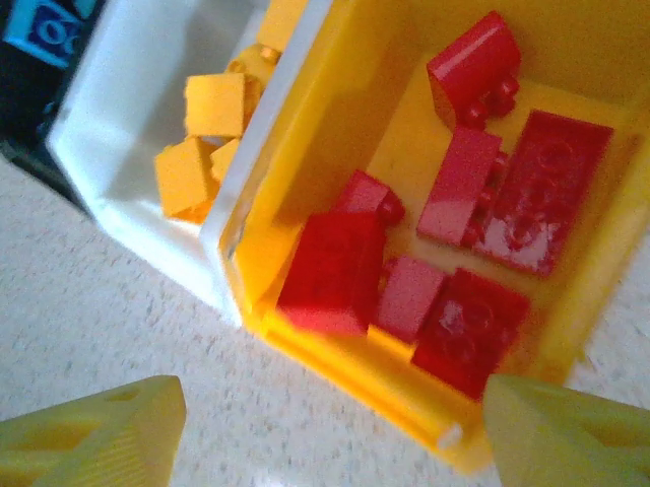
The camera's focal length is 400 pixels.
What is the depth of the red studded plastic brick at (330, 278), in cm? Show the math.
Real span ≈ 5.0 cm
Edges: (323, 331), (340, 213)
Apparent span = √((340 − 323)² + (331 − 213)²) = 119 px
Depth = focal length × real span ÷ apparent span = 400 × 5.0 ÷ 119 = 16.8 cm
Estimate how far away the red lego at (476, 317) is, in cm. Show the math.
Real span ≈ 4.6 cm
Edges: (445, 381), (494, 282)
Apparent span = √((494 − 445)² + (381 − 282)²) = 110 px
Depth = focal length × real span ÷ apparent span = 400 × 4.6 ÷ 110 = 16.7 cm
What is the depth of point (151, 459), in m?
0.079
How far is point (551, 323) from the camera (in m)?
0.111
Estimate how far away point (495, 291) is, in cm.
16.3
